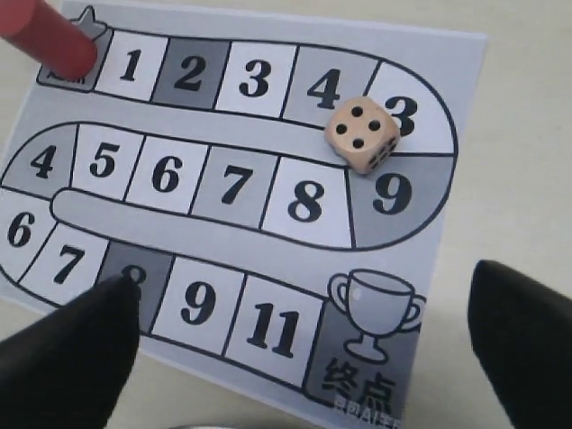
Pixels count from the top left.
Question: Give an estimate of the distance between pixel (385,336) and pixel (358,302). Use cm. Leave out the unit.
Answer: 2.1

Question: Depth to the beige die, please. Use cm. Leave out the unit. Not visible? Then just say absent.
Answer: 21.5

